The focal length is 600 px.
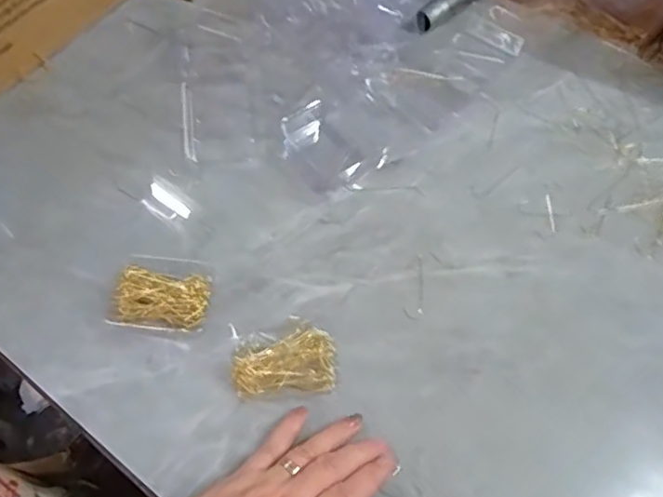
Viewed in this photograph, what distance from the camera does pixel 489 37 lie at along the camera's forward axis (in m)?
0.63

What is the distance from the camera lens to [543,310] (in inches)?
18.25

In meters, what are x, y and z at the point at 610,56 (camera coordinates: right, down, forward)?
(0.277, -0.192, 0.637)

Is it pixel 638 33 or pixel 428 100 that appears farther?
pixel 638 33

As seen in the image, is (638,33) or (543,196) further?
(638,33)

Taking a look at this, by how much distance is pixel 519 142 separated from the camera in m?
0.56

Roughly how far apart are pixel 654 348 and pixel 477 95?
0.27 meters

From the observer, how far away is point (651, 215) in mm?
520

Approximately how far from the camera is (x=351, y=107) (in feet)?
1.87

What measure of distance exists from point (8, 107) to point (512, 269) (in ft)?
1.63

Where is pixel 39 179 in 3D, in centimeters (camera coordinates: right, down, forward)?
(-26.9, -6.4, 52.5)

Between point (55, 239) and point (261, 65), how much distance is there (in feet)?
0.87

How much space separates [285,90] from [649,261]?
0.34m

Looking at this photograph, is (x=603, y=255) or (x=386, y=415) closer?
(x=386, y=415)

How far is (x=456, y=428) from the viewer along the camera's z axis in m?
0.41

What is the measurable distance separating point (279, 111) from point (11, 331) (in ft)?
1.01

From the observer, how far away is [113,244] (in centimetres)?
47.8

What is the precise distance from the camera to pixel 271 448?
15.04 inches

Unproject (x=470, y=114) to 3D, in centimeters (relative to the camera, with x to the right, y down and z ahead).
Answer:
(12.7, -12.4, 57.7)

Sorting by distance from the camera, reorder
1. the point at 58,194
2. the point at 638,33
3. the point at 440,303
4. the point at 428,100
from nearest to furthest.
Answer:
the point at 440,303 → the point at 58,194 → the point at 428,100 → the point at 638,33

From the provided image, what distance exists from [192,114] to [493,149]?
0.900 feet

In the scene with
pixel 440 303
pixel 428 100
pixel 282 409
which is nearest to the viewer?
pixel 282 409

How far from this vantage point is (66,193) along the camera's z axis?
1.700 ft
